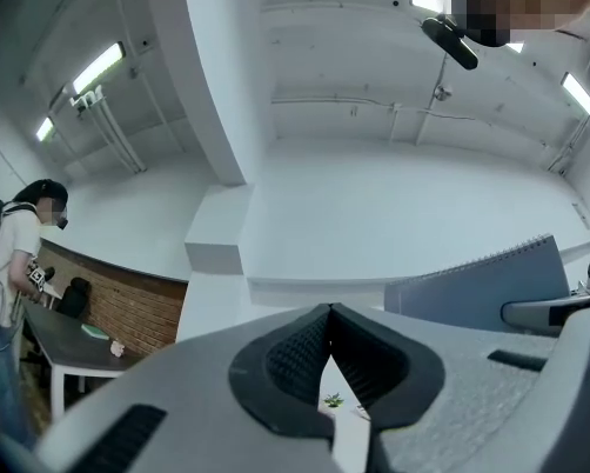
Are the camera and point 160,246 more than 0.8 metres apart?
yes
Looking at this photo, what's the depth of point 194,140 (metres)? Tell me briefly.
About 2.06 metres.
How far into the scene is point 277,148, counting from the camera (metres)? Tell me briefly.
Roughly 1.86 metres.
